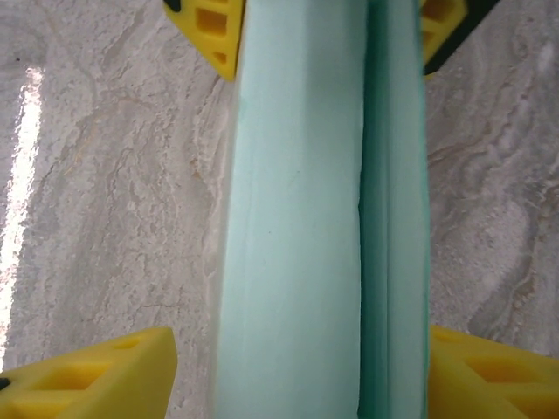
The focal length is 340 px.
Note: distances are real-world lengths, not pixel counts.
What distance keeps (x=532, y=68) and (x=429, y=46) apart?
23.1cm

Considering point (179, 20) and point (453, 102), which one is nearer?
point (179, 20)

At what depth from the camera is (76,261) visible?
0.172 metres

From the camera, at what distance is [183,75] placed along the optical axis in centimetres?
20.1

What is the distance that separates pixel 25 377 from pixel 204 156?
14.7 centimetres

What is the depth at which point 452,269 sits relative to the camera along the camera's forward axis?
9.07 inches

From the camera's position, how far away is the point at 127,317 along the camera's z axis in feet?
0.572

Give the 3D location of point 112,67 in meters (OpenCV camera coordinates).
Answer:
(-0.095, -0.080, 0.191)

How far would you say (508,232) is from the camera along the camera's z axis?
24.8 cm

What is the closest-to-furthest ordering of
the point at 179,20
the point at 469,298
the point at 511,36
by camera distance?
the point at 179,20
the point at 469,298
the point at 511,36

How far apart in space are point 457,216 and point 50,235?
0.818 feet

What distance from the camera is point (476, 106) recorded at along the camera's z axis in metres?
0.258

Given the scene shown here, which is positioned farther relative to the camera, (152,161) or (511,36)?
(511,36)

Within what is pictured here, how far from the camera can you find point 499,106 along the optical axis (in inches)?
10.39

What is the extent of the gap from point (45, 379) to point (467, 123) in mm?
281

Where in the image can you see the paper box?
(297,219)

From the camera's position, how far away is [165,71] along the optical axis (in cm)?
19.9

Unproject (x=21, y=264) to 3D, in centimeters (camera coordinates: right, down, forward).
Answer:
(-12.7, 2.7, 16.5)
